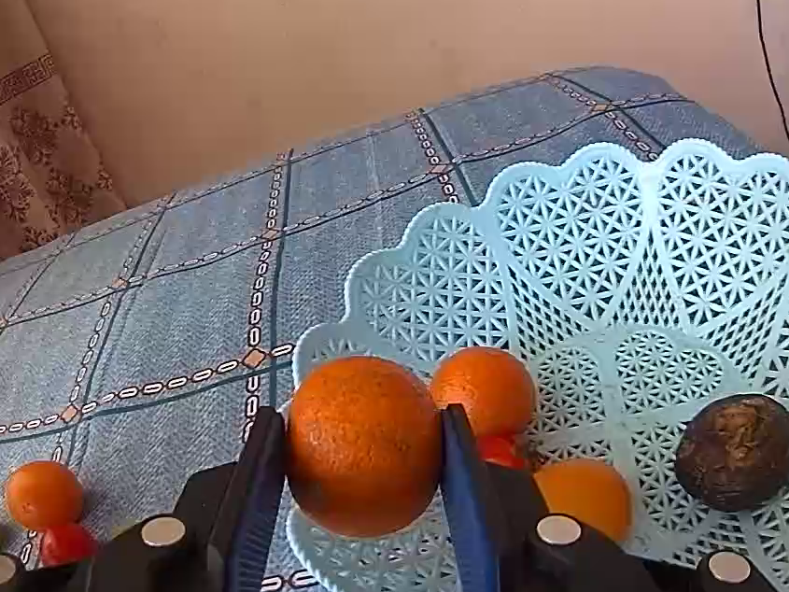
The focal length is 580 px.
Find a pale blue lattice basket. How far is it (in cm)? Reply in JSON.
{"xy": [690, 276], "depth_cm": 21.6}
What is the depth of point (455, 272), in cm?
25.2
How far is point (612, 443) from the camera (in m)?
0.188
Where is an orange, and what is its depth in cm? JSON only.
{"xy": [363, 419], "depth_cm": 11.0}
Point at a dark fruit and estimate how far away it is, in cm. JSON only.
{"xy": [737, 453], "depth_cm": 13.7}
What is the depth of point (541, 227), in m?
0.252
